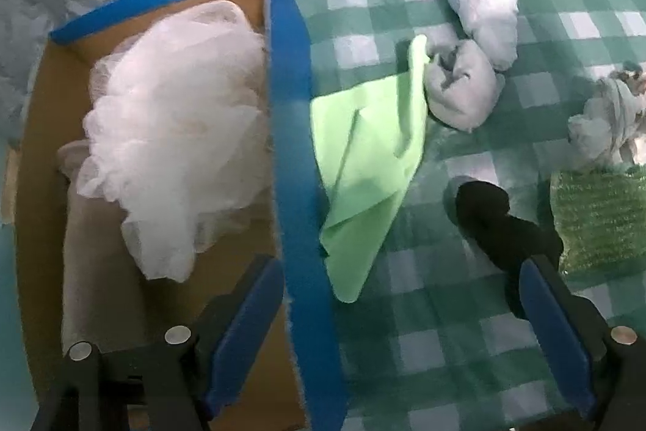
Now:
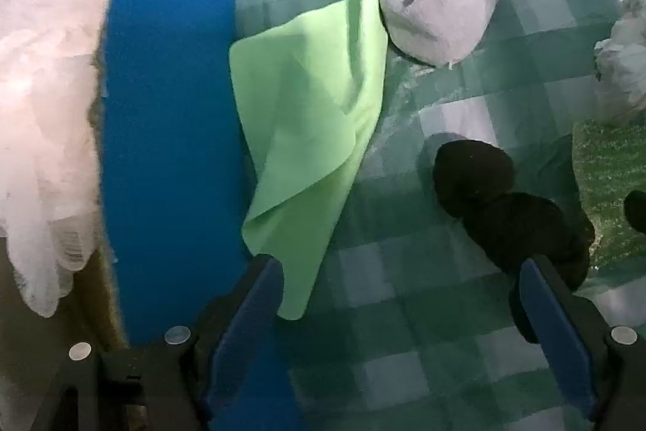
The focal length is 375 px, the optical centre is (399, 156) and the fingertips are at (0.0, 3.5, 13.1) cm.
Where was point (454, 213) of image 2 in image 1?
[469, 230]
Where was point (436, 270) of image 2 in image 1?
[454, 270]
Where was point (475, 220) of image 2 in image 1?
[483, 235]
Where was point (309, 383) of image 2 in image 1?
[354, 355]
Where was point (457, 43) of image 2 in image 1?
[475, 115]
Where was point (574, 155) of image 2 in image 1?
[551, 193]
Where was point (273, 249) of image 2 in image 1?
[340, 250]
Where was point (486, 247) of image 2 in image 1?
[490, 254]
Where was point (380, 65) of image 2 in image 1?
[422, 127]
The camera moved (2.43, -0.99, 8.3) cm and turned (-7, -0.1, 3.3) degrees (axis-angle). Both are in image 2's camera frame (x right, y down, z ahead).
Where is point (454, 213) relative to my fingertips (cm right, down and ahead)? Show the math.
Match in image 1: (469, 230)
Lens distortion: small
With the camera's turn undone = (469, 230) rotated by (7, 0.1, -3.3) degrees = (471, 179)
Shift in y = 179 - 213 = -34 px
Pixels from centre = 179 - 156 = 23 px
Depth = (focal length * move down - pixels from centre * move ahead) / shift = (375 * (-0.99) - 23 * 8.3) / (-34) = (-371.25 - 190.9) / (-34) = -562.15 / (-34) = 16.5 cm
Right of the camera = (x - centre x) * depth / focal length = (454 - 399) * 16.5 / 375 = 2.4 cm
Down from the camera = (y - centre y) * depth / focal length = (213 - 156) * 16.5 / 375 = 2.5 cm
Offset = (right, down, depth) - fingertips = (2.4, 2.5, 16.5) - (0.0, 3.5, 13.1) = (2.4, -1.0, 3.4) cm
Between the fingers? no
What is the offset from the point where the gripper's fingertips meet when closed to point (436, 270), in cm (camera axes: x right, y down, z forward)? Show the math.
Match in image 1: (454, 270)
Lens distortion: small
With the camera's turn undone = (454, 270) rotated by (7, 0.1, -3.3) degrees = (458, 218)
Shift in y = 218 - 270 = -52 px
Pixels from centre = 218 - 156 = 62 px
Depth = (focal length * move down - pixels from centre * move ahead) / shift = (375 * (-0.99) - 62 * 8.3) / (-52) = (-371.25 - 514.6) / (-52) = -885.85 / (-52) = 17.0 cm
Right of the camera = (x - centre x) * depth / focal length = (436 - 399) * 17.0 / 375 = 1.7 cm
Down from the camera = (y - centre y) * depth / focal length = (270 - 156) * 17.0 / 375 = 5.2 cm
Offset = (right, down, depth) - fingertips = (1.7, 5.2, 17.0) - (0.0, 3.5, 13.1) = (1.7, 1.7, 3.9) cm
Between the fingers? no
